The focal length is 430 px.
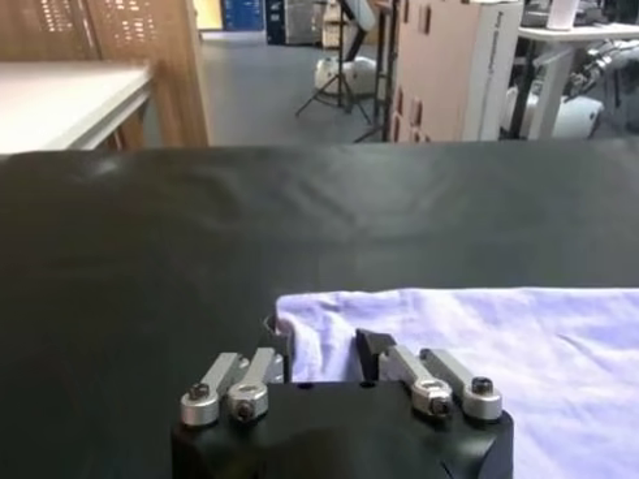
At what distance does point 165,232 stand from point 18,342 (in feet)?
0.40

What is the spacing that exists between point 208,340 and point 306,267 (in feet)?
0.28

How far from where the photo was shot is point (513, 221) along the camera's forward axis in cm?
33.5

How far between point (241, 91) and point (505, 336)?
394.7cm

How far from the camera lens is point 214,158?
438mm

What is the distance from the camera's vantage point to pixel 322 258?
0.974 feet

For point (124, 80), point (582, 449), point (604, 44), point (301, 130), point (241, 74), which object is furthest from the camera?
point (241, 74)

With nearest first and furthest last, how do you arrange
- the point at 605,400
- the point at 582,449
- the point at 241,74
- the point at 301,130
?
1. the point at 582,449
2. the point at 605,400
3. the point at 301,130
4. the point at 241,74

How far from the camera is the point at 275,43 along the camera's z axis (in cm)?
590.0

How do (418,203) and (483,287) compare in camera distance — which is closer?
(483,287)

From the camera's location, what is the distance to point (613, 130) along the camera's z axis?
2.65m

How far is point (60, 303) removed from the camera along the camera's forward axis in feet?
0.84

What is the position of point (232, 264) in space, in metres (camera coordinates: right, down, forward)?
(-0.060, 0.017, 0.292)

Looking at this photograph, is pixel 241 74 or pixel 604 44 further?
pixel 241 74

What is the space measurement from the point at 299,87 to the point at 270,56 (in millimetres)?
1519

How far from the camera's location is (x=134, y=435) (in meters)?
0.19

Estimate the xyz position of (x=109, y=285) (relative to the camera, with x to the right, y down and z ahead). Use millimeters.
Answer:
(-136, 30, 272)

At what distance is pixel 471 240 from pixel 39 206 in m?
0.36

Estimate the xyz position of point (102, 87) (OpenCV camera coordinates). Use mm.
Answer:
(-381, -265, 736)

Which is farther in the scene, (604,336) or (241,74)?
(241,74)

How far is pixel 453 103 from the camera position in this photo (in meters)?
1.23

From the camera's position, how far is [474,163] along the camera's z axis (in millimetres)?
427

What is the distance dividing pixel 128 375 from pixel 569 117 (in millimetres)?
2839
